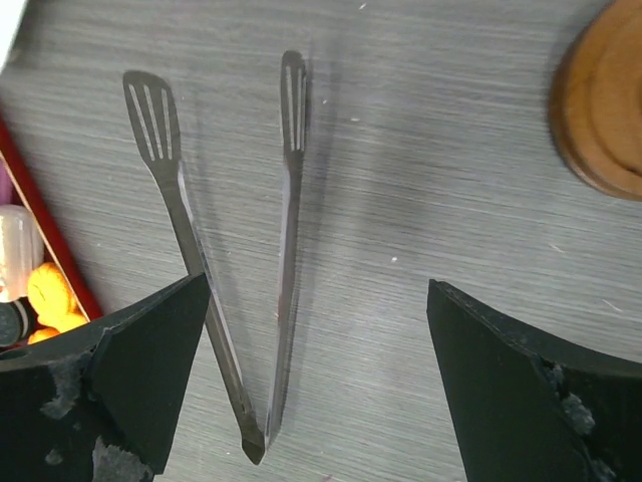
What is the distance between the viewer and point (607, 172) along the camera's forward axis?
0.199 m

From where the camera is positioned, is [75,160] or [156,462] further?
[75,160]

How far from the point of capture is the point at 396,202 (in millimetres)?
245

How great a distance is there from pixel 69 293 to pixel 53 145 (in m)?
0.111

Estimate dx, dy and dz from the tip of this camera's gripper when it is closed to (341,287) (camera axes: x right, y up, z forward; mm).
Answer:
(16, -13, 113)

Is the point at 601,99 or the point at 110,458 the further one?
the point at 601,99

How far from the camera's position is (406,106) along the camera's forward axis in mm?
234

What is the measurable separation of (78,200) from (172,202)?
78 mm

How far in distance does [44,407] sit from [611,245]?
26.9 cm

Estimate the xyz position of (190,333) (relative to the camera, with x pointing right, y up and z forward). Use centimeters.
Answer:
(-4.5, -3.1, 13.2)

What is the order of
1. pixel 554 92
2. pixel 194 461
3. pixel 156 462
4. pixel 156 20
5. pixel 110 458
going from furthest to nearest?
pixel 194 461 > pixel 156 20 > pixel 554 92 > pixel 156 462 > pixel 110 458

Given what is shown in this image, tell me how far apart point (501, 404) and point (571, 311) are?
0.184 metres

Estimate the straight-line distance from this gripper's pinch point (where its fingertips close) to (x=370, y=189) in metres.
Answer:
0.115

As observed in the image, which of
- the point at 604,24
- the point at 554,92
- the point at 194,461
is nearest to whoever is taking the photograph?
the point at 604,24

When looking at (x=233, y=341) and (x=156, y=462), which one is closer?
(x=156, y=462)

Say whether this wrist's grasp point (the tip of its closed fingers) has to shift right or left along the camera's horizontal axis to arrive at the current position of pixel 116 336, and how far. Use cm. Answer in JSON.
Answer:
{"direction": "left", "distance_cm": 4.3}

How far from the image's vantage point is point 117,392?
8.6 centimetres

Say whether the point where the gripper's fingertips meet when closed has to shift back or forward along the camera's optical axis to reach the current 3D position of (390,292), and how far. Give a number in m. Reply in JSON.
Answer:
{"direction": "forward", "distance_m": 0.107}

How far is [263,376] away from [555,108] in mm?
252

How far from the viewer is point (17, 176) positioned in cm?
28.0

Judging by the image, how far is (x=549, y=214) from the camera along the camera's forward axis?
229 mm

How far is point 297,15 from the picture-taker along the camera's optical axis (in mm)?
237

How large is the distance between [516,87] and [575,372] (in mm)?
202

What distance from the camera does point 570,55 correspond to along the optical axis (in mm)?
210

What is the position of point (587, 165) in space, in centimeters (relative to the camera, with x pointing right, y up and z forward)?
(13.7, 3.9, 20.1)

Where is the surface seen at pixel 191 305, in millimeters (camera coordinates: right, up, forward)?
(-45, -22, 133)

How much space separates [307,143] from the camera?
0.250 meters
